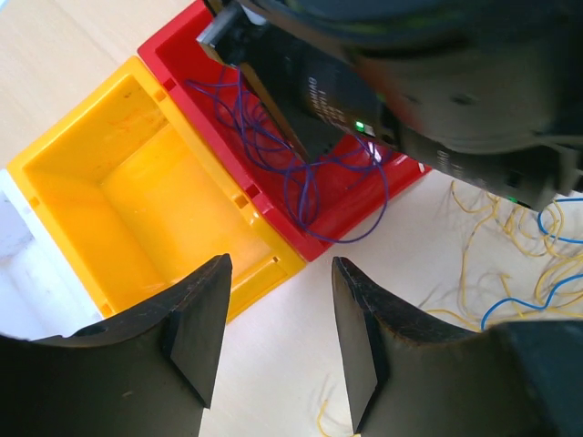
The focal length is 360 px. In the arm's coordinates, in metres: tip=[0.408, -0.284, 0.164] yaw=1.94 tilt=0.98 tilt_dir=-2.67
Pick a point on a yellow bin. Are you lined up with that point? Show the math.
Yellow bin: at (138, 204)
Spot straight below the gripper: (303, 258)
Gap right in the image ≈ -0.150 m
Gap up in the image ≈ 0.046 m
Image right, in the arm's axes = (cos(yaw), sin(yaw)) = (cos(1.94), sin(1.94)) = (-0.361, 0.933)
Image up, in the arm's axes = (-sin(yaw), cos(yaw)) = (-0.933, -0.361)
Move = gap right * image right + gap up * image up = -0.150 * (-0.361, 0.933) + 0.046 * (-0.933, -0.361) = (0.011, -0.157) m
Goal = tip + move = (0.408, -0.284) + (0.011, -0.157) = (0.419, -0.441) m
Length of the move = sqrt(0.011^2 + (-0.157)^2) = 0.157 m
Lined up (within 0.02 m)? 0.157 >= 0.02, so no
